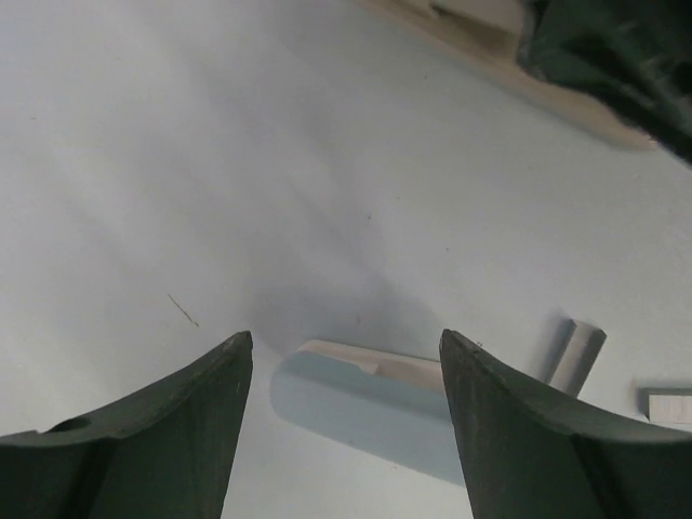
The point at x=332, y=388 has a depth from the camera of 22 centimeters.
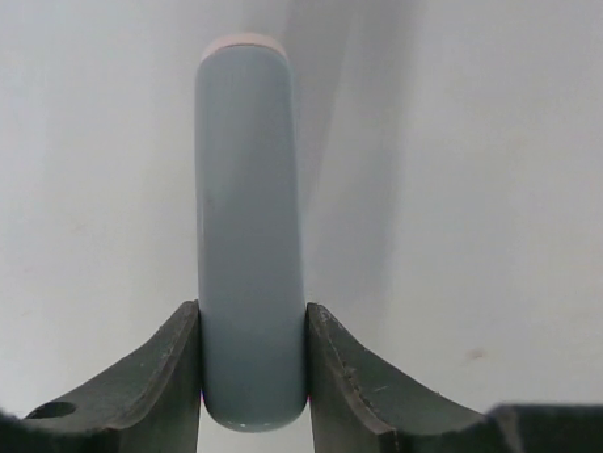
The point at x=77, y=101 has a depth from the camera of 28 centimeters.
